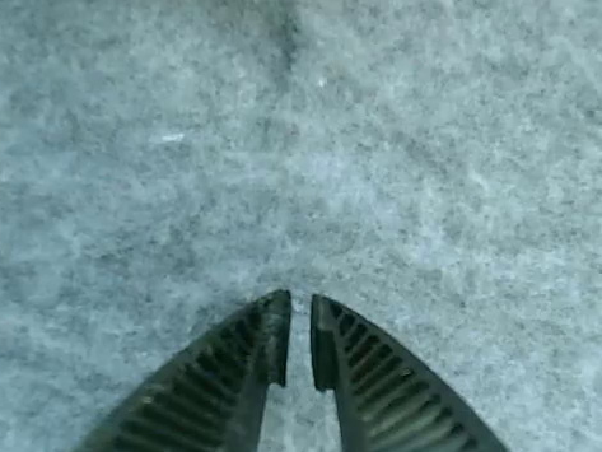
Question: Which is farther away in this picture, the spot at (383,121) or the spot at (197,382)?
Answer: spot at (383,121)

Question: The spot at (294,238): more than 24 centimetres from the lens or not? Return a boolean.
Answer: False

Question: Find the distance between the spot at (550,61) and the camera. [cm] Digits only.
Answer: 14

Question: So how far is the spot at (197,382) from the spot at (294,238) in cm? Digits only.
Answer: 4

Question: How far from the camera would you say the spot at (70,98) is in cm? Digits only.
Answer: 14

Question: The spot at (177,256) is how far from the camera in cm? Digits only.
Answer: 13

